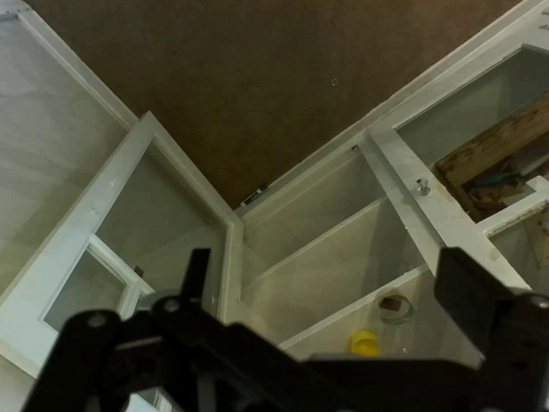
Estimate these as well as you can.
Input: Check whether the distance from the camera to the yellow cup at x=363, y=343 is below 400mm.
[1] No
[2] Yes
Output: [1]
Input: which one is more distant the point at x=255, y=232 or the point at x=312, y=36
[1] the point at x=312, y=36
[2] the point at x=255, y=232
Output: [2]
Input: How far off is the point at x=23, y=104 from whoever took this picture?
[1] 872mm
[2] 1790mm
Output: [1]
Input: Distance from camera to the point at x=307, y=88 minus distance to the point at x=413, y=365: what is it?
[1] 1197mm
[2] 555mm
Output: [1]
Input: Give the 3D distance separating the yellow cup at x=363, y=343 and the point at x=306, y=266.
[1] 660mm
[2] 322mm
Output: [2]
Input: Would you say the point at x=306, y=266 is behind the point at x=255, y=214, depth-wise, from the camera's view?
[1] Yes
[2] No
Output: [2]
